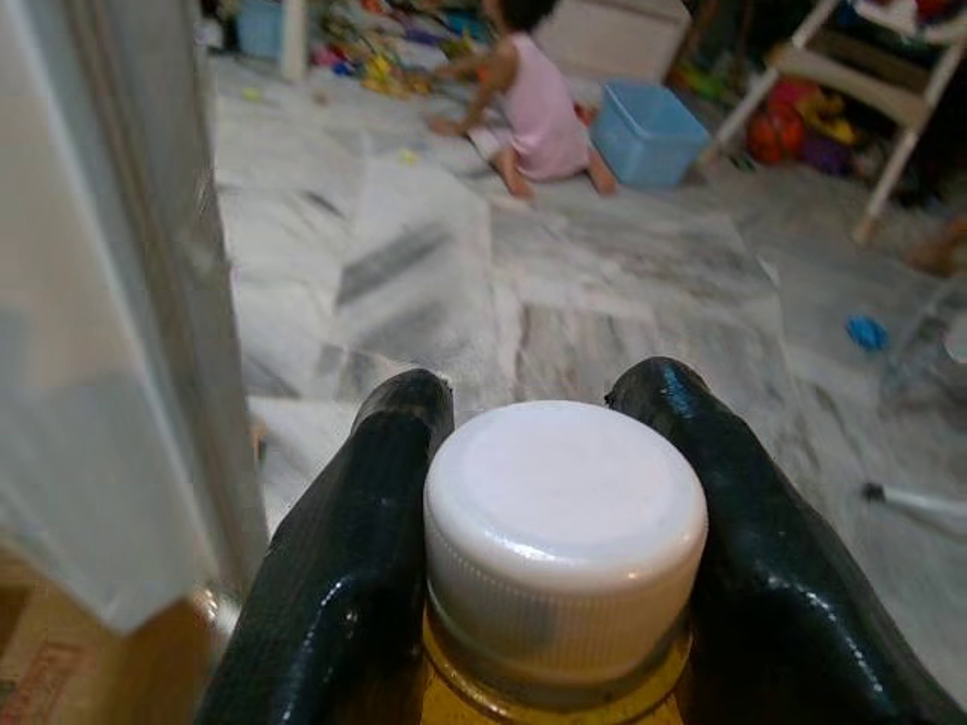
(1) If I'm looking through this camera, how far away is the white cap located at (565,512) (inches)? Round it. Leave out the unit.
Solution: 2
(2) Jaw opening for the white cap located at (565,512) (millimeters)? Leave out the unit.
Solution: 27
